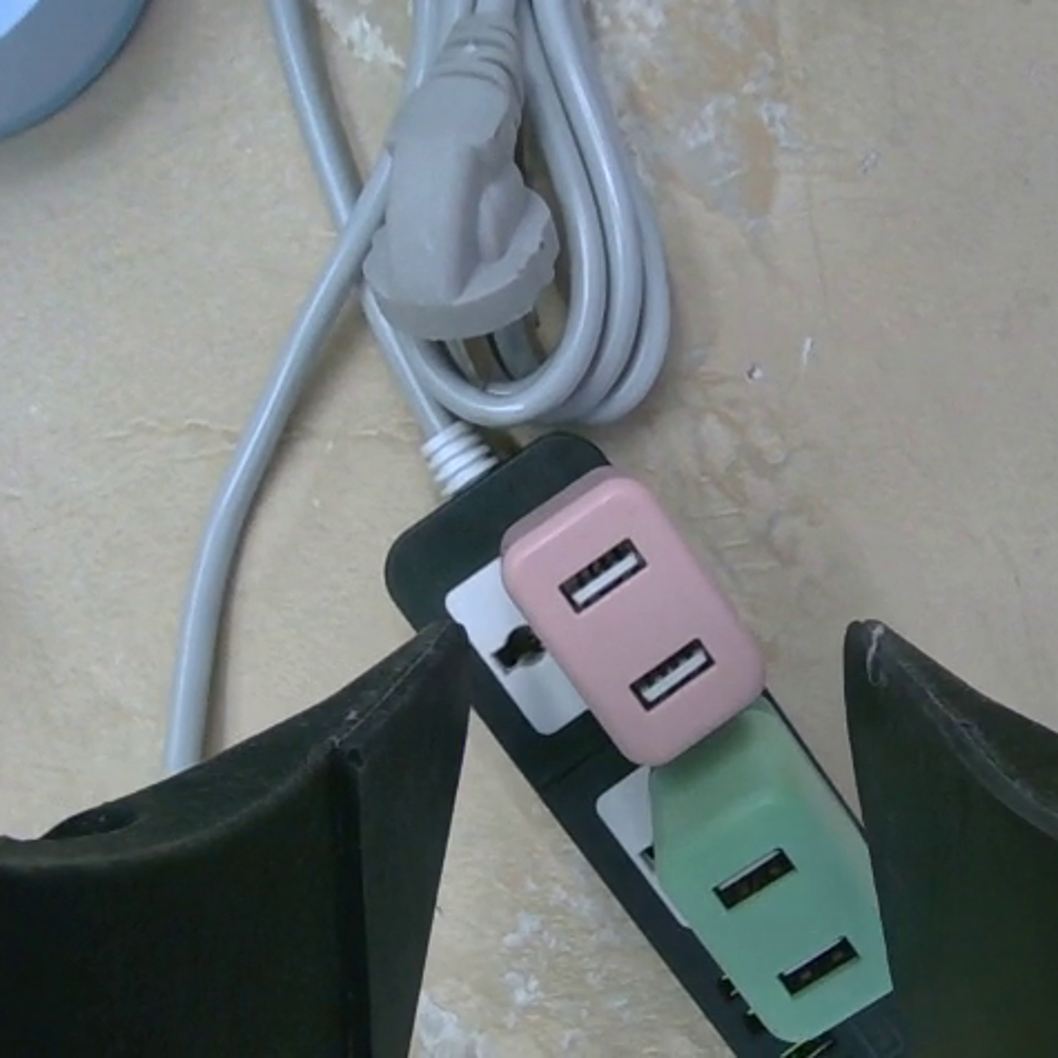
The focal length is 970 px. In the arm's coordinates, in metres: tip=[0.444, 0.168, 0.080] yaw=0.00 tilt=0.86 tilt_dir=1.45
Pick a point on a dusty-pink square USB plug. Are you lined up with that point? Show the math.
Dusty-pink square USB plug: pixel (624, 606)
Going straight down, the gripper lands at: (655, 638)
Gap right in the image ~ -0.005 m
Gap up in the image ~ 0.005 m
Image right, in the arm's axes = (cos(yaw), sin(yaw)) = (cos(0.00), sin(0.00)) = (1.000, 0.000)
Image up, in the arm's axes = (-sin(yaw), cos(yaw)) = (0.000, 1.000)
Move = gap right * image right + gap up * image up = -0.005 * (1.000, 0.000) + 0.005 * (0.000, 1.000) = (-0.005, 0.005) m
New position = tip + move = (0.444, 0.168) + (-0.005, 0.005) = (0.439, 0.173) m
Distance to move = sqrt((-0.005)**2 + 0.005**2) = 0.007 m
Lined up (within 0.02 m)? 0.007 < 0.02, so yes
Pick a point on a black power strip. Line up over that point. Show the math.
Black power strip: pixel (573, 762)
Going straight down, the gripper lands at: (655, 638)
Gap right in the image ~ -0.011 m
Gap up in the image ~ -0.030 m
Image right, in the arm's axes = (cos(yaw), sin(yaw)) = (cos(0.00), sin(0.00)) = (1.000, 0.000)
Image up, in the arm's axes = (-sin(yaw), cos(yaw)) = (0.000, 1.000)
Move = gap right * image right + gap up * image up = -0.011 * (1.000, 0.000) + (-0.030) * (0.000, 1.000) = (-0.011, -0.030) m
New position = tip + move = (0.444, 0.168) + (-0.011, -0.030) = (0.433, 0.138) m
Distance to move = sqrt((-0.011)**2 + (-0.030)**2) = 0.032 m
Already lined up (within 0.02 m)? 0.032 >= 0.02, so no
